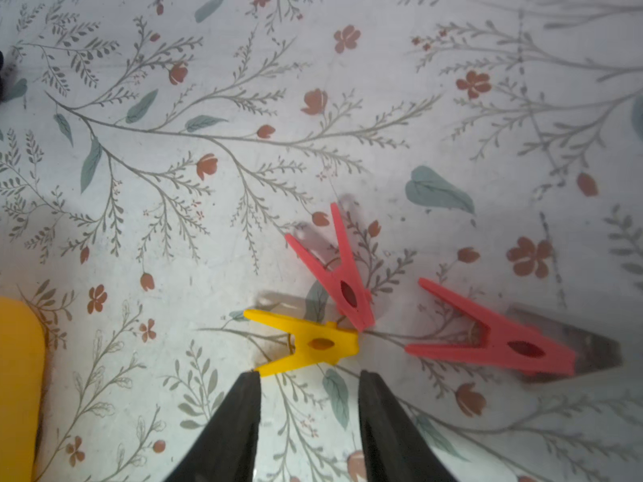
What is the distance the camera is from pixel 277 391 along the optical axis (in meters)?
0.13

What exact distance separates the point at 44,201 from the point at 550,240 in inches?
12.27

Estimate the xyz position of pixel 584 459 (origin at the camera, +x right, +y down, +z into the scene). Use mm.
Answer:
(95, 74, 105)

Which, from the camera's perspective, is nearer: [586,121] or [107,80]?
[586,121]

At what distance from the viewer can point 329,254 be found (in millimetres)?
137

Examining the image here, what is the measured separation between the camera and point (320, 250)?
139 mm

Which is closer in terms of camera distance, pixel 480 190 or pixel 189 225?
pixel 480 190

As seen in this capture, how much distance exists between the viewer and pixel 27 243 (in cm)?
18.6

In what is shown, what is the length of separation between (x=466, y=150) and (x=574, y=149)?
1.65 inches

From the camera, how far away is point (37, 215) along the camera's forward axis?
0.19 metres

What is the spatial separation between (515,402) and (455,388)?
0.02 meters

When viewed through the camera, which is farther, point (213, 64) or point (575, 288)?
point (213, 64)

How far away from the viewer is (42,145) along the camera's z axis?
0.20m

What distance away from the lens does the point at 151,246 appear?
0.16 metres

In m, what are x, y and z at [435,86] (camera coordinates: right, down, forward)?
(0.058, -0.074, 0.141)

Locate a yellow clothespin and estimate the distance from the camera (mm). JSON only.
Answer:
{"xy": [314, 344], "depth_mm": 121}

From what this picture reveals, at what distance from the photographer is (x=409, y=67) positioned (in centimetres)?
14.6

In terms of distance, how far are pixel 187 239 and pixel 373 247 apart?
108 mm
